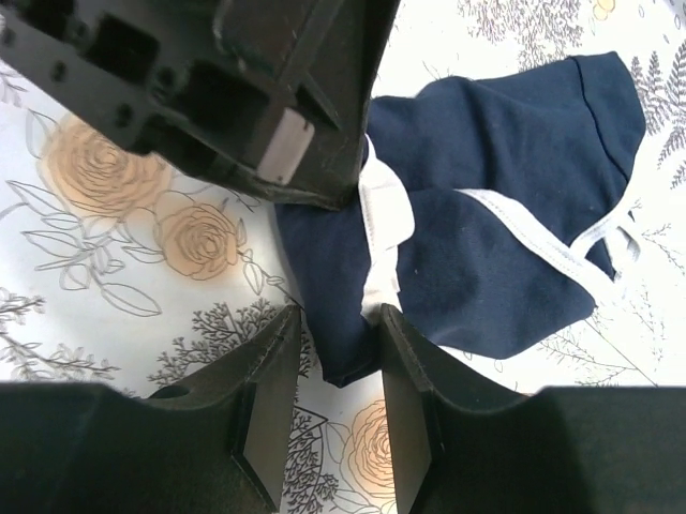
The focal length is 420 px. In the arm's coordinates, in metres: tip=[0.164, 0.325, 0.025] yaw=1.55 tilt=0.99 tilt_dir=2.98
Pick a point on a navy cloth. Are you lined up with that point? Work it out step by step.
Navy cloth: at (549, 136)
Where the gripper would land if it went straight down: (339, 315)
Offset right in the image: about 0.081 m
Offset up in the image: about 0.069 m
Image right, in the arm's axes = (cos(yaw), sin(yaw)) = (cos(1.55), sin(1.55)) = (0.021, 1.000)
Image up, in the arm's axes = (-sin(yaw), cos(yaw)) = (-1.000, 0.021)
Move = offset right * image right + offset up * image up = 0.081 * (0.021, 1.000) + 0.069 * (-1.000, 0.021) = (-0.067, 0.082) m
New position = tip + move = (0.164, 0.325) + (-0.067, 0.082) = (0.097, 0.407) m
Length of the move = sqrt((-0.067)^2 + 0.082^2) = 0.106 m
Lined up (within 0.02 m)? 0.106 >= 0.02, so no
